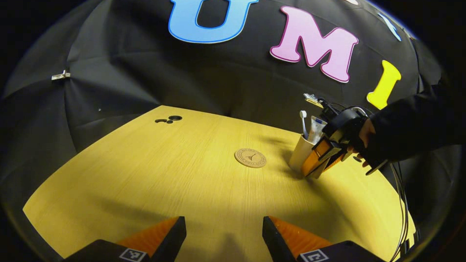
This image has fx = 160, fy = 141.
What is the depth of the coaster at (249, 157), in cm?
42.5
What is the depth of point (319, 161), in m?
0.307
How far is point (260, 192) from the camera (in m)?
0.302
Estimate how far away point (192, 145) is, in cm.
41.2
